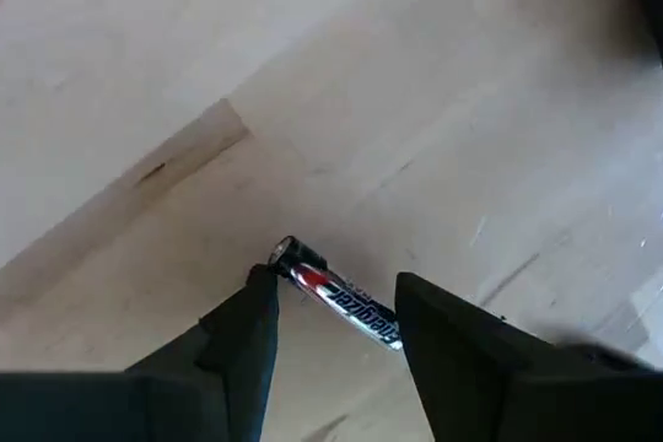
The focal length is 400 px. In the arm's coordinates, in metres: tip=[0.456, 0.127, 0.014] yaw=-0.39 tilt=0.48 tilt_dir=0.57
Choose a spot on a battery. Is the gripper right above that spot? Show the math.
Battery: pixel (338, 295)
Spot straight below the gripper: (340, 293)
Error right in the image ~ -0.004 m
Error up in the image ~ 0.000 m
Image right, in the arm's axes = (cos(yaw), sin(yaw)) = (cos(-0.39), sin(-0.39)) = (0.925, -0.380)
Image up, in the arm's axes = (-sin(yaw), cos(yaw)) = (0.380, 0.925)
Move = error right * image right + error up * image up = -0.004 * (0.925, -0.380) + 0.000 * (0.380, 0.925) = (-0.004, 0.002) m
Target = tip + move = (0.456, 0.127) + (-0.004, 0.002) = (0.452, 0.129) m
Length of the move = sqrt((-0.004)**2 + 0.002**2) = 0.004 m
Lined up (within 0.02 m)? 0.004 < 0.02, so yes
